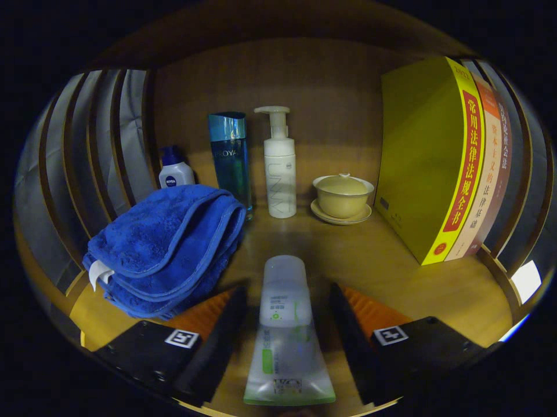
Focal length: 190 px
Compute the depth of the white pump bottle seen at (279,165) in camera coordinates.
25.2 cm.
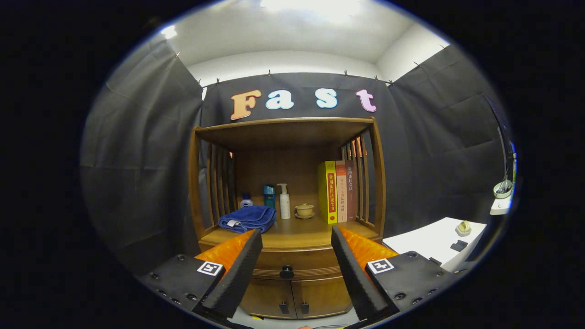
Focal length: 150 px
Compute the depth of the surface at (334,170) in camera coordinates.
58.4 cm.
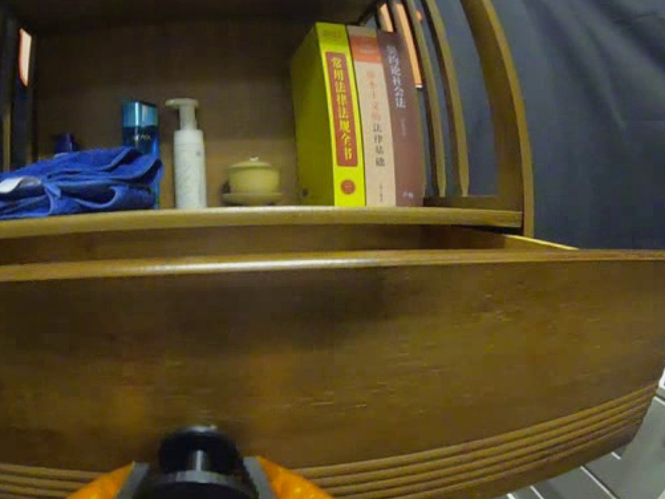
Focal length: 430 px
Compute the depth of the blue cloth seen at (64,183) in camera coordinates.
34.5 cm.
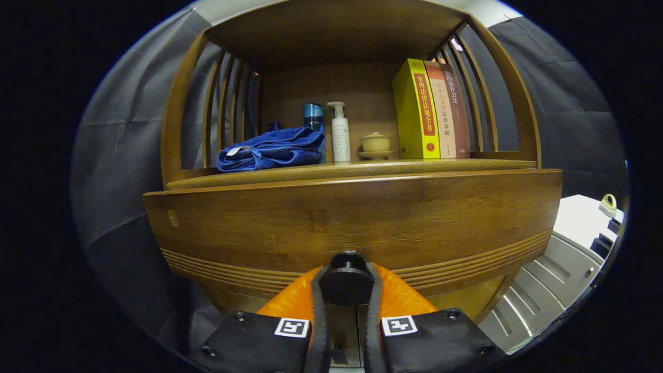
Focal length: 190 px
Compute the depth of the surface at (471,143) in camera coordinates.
34.7 cm.
